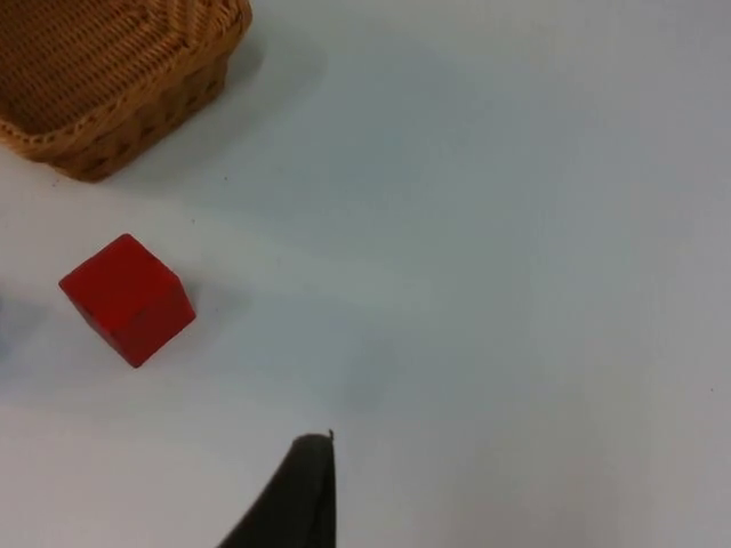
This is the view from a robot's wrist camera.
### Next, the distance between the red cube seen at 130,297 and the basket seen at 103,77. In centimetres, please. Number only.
23.1

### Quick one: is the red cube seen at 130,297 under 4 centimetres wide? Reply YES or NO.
NO

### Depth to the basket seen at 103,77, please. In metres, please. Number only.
0.534

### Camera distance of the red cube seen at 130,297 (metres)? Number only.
0.391

